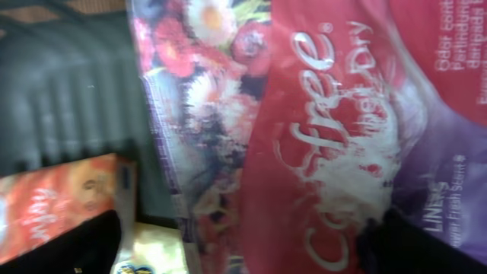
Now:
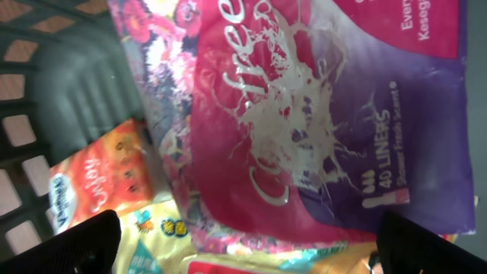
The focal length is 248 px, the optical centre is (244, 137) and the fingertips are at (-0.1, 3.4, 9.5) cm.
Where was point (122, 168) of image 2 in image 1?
[83, 213]
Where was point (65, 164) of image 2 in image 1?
[6, 182]
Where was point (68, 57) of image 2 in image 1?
[40, 54]
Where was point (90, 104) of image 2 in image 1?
[55, 112]
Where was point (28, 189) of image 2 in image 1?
out of view
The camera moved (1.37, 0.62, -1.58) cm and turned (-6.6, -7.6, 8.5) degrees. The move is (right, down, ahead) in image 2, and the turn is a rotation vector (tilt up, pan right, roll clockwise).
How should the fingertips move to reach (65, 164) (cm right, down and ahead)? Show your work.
In image 1: (6, 182)
Lens distortion: small
Without the rotation = (6, 182) rotated by (6.6, 7.6, -8.5) degrees = (72, 178)
Parallax in y = 178 - 164 = 14 px
Pixels from centre = 178 - 137 = 41 px
Depth = (focal length · move down - pixels from centre · move ahead) / parallax = (248 · 0.62 - 41 · (-1.58)) / 14 = (153.76 - (-64.78)) / 14 = 218.54 / 14 = 15.6 cm
Right of the camera = (x - centre x) · depth / focal length = (65 - 244) · 15.6 / 248 = -11.3 cm
Down from the camera = (y - centre y) · depth / focal length = (164 - 137) · 15.6 / 248 = 1.7 cm
From the fingertips = (right, down, depth) - fingertips = (-11.3, 1.7, 15.6) - (-0.1, 3.4, 9.5) = (-11.2, -1.7, 6.1) cm
Between the fingers? no
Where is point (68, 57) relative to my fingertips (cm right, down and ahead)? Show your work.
In image 1: (40, 54)
Lens distortion: small
Without the rotation = (40, 54) rotated by (6.6, 7.6, -8.5) degrees = (73, 58)
Parallax in x = 73 - 68 = 5 px, too small to triangulate
Depth by eye ≈ 16.1 cm
Right of the camera ≈ -11.6 cm
Down from the camera ≈ -5.3 cm
From the fingertips = (right, down, depth) - fingertips = (-11.6, -5.3, 16.1) - (-0.1, 3.4, 9.5) = (-11.5, -8.7, 6.6) cm
Between the fingers? no
